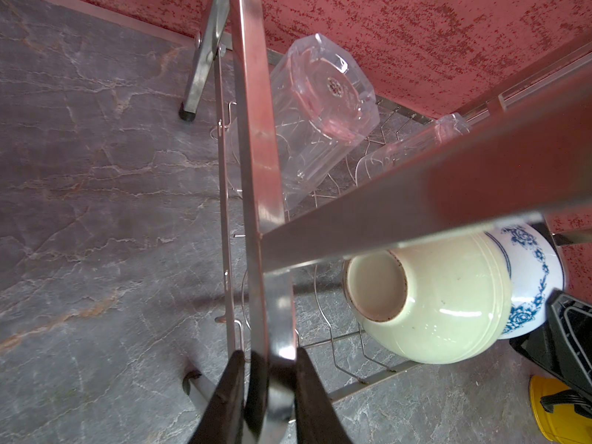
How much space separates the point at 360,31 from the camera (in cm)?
34.6

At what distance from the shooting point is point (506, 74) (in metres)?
0.523

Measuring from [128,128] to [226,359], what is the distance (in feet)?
0.686

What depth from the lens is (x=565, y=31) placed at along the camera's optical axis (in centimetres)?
44.7

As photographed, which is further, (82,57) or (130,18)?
(130,18)

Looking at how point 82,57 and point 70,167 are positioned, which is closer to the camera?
point 70,167

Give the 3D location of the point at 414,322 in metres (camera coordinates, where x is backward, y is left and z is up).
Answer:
(-0.173, -0.076, -0.061)

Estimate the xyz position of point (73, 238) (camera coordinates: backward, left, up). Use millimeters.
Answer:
(-167, 165, -11)

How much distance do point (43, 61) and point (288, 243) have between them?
10.57 inches

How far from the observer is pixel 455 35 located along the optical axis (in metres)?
0.392

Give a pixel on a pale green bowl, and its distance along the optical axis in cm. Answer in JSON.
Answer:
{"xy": [447, 304], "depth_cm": 16.7}

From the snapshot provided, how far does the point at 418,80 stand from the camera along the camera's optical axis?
47.2cm

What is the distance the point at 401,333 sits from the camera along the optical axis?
179 millimetres

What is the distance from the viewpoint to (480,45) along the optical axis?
1.396 ft

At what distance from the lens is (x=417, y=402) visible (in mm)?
326

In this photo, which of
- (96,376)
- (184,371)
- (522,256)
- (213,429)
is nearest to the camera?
(213,429)

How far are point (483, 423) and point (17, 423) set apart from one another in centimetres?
52.3

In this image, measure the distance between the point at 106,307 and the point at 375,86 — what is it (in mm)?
496
